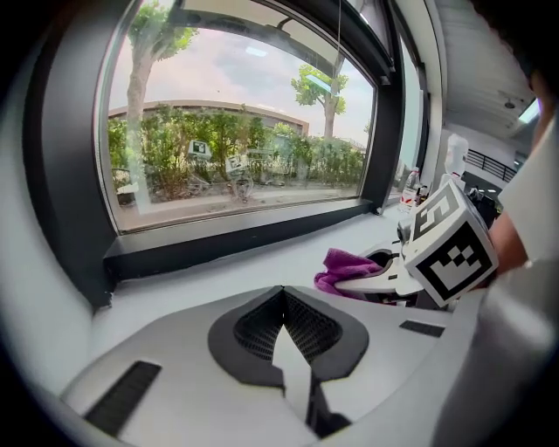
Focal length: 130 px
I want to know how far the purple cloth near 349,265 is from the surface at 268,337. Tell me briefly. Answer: It comes to 14.4 cm.
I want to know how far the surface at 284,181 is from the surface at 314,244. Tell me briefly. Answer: It comes to 18.7 cm.
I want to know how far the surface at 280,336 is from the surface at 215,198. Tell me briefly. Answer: It comes to 27.8 cm.
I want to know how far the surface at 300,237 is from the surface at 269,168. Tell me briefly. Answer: It comes to 18.8 cm.
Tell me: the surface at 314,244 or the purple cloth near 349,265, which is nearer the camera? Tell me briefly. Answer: The purple cloth near 349,265 is nearer the lens.
